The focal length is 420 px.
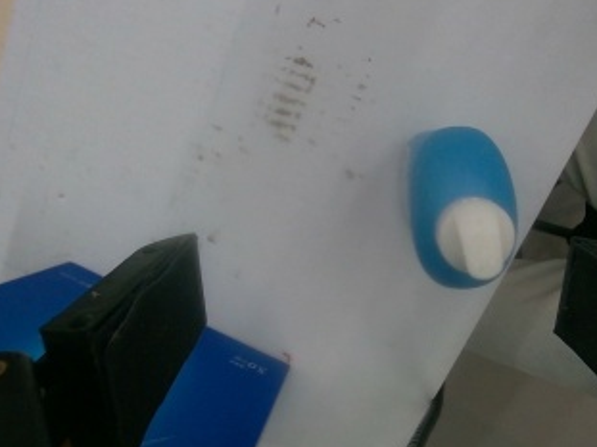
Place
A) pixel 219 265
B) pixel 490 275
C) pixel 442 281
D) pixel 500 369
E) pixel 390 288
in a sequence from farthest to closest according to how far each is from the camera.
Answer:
1. pixel 500 369
2. pixel 219 265
3. pixel 390 288
4. pixel 442 281
5. pixel 490 275

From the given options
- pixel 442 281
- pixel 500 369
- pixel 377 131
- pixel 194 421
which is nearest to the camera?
pixel 442 281

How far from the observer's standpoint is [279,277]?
39.6 cm

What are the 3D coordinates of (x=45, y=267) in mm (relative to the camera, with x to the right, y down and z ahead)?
(-255, 45, 443)

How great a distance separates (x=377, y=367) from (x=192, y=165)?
0.26 m

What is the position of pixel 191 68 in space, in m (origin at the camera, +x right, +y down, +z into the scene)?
(-0.094, -0.137, 0.376)

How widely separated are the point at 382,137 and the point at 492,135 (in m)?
0.09

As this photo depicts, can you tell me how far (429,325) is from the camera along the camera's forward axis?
37.8 cm

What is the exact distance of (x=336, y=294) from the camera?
1.274 feet

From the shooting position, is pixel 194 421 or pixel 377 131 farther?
pixel 377 131

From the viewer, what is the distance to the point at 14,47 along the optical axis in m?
0.40

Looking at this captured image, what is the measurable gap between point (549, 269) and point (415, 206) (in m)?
0.39

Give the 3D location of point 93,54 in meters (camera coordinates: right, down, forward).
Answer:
(-0.184, -0.153, 0.391)

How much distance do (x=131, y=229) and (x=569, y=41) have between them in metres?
0.42

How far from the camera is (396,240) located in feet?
1.21

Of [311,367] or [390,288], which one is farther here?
[311,367]

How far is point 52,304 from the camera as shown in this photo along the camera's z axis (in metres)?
0.36

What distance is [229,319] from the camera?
0.41 metres

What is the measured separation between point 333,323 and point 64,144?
0.31m

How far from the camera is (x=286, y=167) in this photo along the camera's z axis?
0.38 meters

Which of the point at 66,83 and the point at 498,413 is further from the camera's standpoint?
the point at 498,413

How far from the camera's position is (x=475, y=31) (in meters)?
0.33

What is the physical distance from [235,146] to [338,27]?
13.6 centimetres
